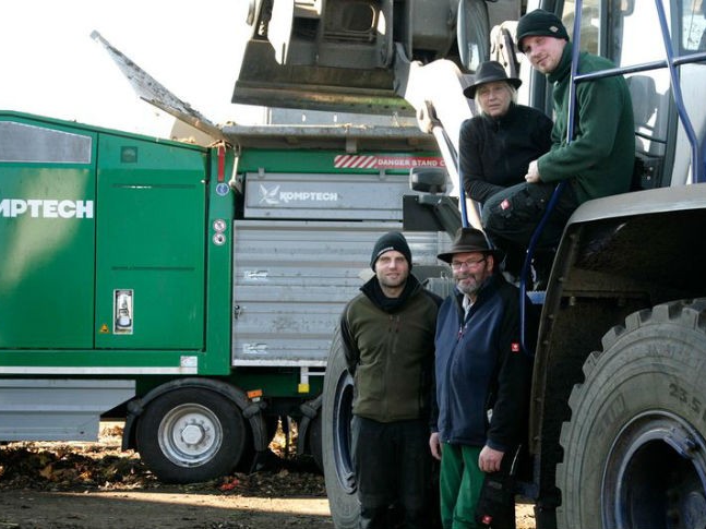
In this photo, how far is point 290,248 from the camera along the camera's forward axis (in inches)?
450

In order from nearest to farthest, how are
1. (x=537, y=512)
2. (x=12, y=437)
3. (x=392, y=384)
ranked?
(x=537, y=512), (x=392, y=384), (x=12, y=437)

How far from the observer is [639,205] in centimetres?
407

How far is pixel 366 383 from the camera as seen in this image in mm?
6508

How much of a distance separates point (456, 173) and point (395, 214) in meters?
4.87

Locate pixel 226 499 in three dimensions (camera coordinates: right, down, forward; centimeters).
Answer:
(-105, 195, 1038)

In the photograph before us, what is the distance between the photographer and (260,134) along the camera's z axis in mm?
11162

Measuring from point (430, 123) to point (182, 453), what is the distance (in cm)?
528

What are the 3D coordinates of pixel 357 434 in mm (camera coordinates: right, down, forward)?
(23, 892, 6539)

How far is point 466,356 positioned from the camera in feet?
18.1

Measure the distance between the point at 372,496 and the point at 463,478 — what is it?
1.01m

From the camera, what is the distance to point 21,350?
36.8 feet

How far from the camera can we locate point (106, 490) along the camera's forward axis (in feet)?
36.4

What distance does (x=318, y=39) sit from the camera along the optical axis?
27.7ft

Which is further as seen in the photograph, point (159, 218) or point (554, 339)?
point (159, 218)

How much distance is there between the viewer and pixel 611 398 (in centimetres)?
426

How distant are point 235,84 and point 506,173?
413 cm

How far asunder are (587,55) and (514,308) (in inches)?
48.3

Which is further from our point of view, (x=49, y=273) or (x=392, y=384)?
(x=49, y=273)

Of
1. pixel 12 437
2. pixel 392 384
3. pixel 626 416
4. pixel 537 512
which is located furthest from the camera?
pixel 12 437

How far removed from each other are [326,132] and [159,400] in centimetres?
287

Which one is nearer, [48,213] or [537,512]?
[537,512]

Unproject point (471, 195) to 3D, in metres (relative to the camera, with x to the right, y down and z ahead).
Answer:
(0.53, -0.31, 5.55)
